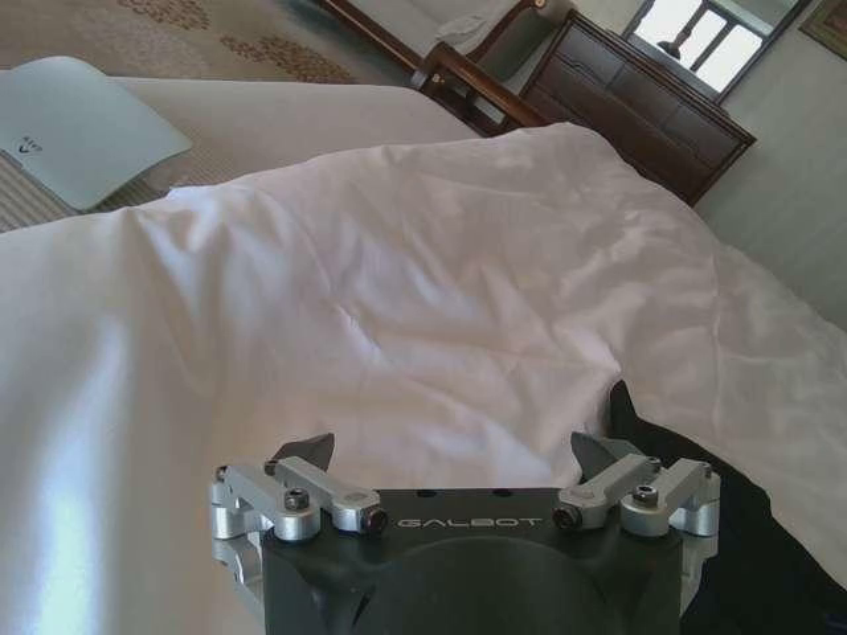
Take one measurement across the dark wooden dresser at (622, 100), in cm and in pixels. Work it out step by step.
Actual size ≈ 108.7 cm
Edge pixels: (546, 54), (729, 167)
Apparent size = √((729 - 546)² + (167 - 54)²) = 215 px
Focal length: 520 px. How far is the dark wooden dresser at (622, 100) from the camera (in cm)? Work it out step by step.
Depth = focal length · actual size / apparent size = 520 · 108.7 / 215 = 262.9 cm
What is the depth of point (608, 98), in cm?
267.8
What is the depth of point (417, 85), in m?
1.606
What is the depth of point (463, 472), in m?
0.314
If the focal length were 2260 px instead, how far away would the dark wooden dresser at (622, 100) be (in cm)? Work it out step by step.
Depth = focal length · actual size / apparent size = 2260 · 108.7 / 215 = 1142.6 cm
